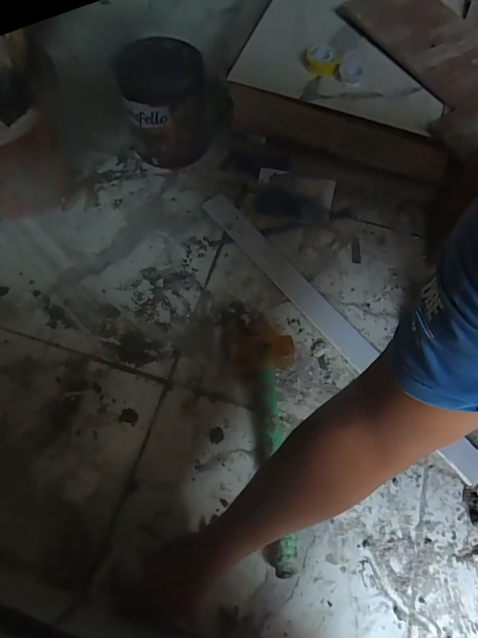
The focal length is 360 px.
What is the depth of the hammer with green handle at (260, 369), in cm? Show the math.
Endpoints: (272, 328), (276, 577)
Actual size: about 35.0 cm
Size in pixels = sqrt((276 - 272)^2 + (577 - 328)^2) = 249 px
Distance from the camera = focal length * actual size / size in pixels = 360 * 35.0 / 249 = 50.6 cm
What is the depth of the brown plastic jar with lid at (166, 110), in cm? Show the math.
Endpoints: (161, 36), (161, 168)
Actual size: about 25.1 cm
Size in pixels = 168 - 36 = 132 px
Distance from the camera = focal length * actual size / size in pixels = 360 * 25.1 / 132 = 68.5 cm
